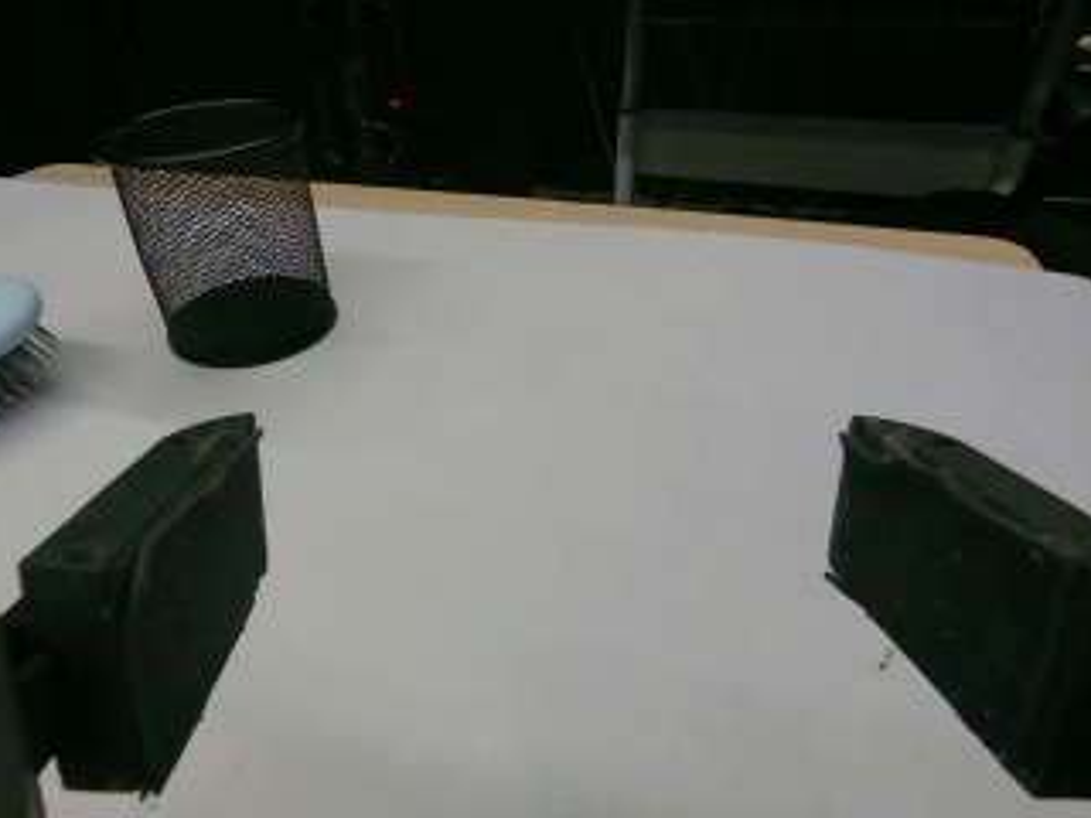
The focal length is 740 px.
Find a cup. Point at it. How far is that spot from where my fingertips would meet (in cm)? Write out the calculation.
Where the fingertips would meet: pixel (541, 450), depth ≈ 11.2 cm
Cup: pixel (206, 161), depth ≈ 28.6 cm
Forward = object depth - fingertip depth = 28.6 - 11.2 = 17.4 cm
Right of the fingertips ≈ -11.6 cm
Down from the fingertips ≈ -10.2 cm
Straight-line distance = sqrt(forward^2 + right^2 + down^2) = sqrt(17.4^2 + (-11.6)^2 + (-10.2)^2) = 23.3 cm
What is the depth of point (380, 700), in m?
0.20
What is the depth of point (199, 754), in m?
0.19
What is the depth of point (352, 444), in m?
0.29
